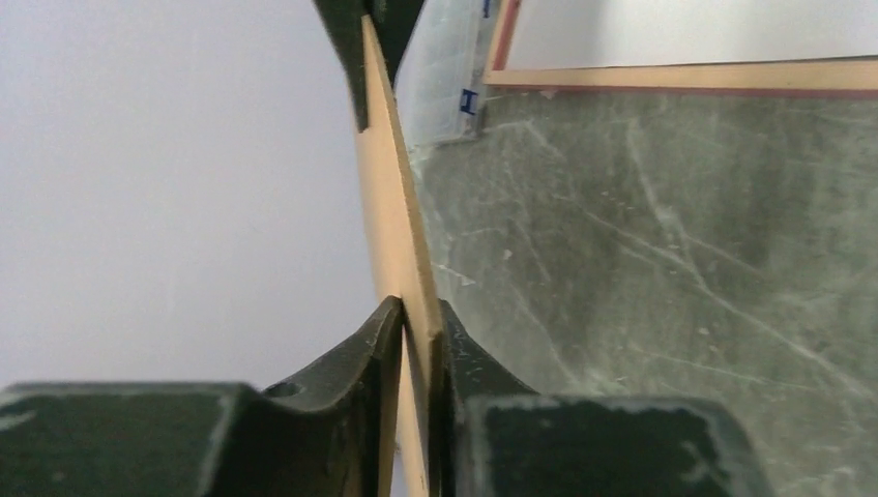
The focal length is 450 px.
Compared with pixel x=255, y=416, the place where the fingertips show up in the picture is higher.
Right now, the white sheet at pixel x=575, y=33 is 16.0 inches from the gripper tips.
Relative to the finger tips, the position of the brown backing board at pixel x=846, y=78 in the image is higher.
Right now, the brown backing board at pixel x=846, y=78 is 12.1 inches from the gripper tips.
